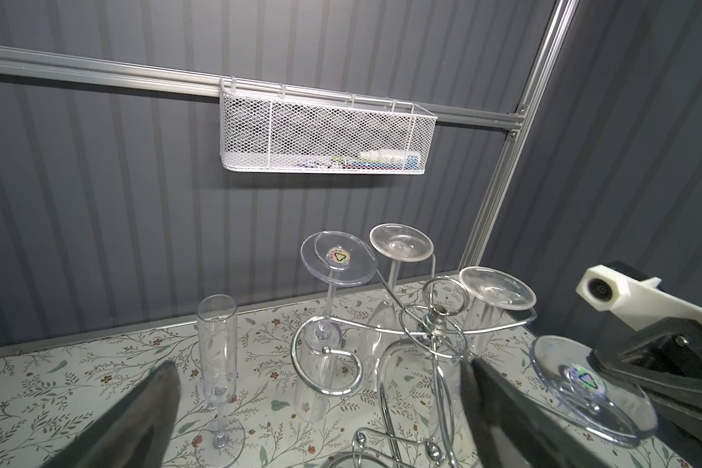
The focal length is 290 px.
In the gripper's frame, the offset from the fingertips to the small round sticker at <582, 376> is 191 mm to the right, 105 mm down and 72 mm forward.
